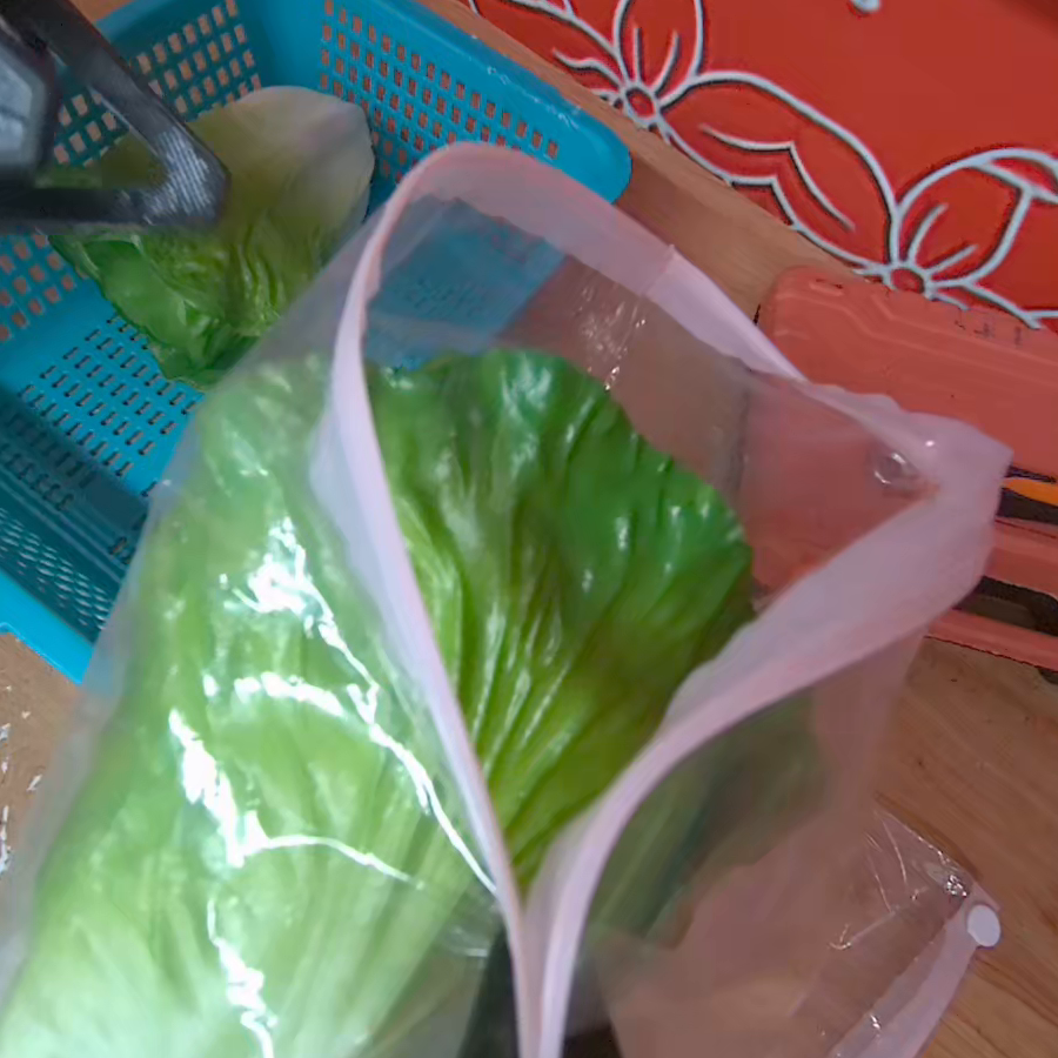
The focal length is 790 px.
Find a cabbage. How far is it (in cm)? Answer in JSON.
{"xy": [205, 288], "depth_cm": 37.9}
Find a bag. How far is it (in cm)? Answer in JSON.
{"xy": [205, 1028], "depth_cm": 10.8}
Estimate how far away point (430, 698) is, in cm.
9.7
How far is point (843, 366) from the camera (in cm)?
45.0
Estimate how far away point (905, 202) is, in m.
0.533
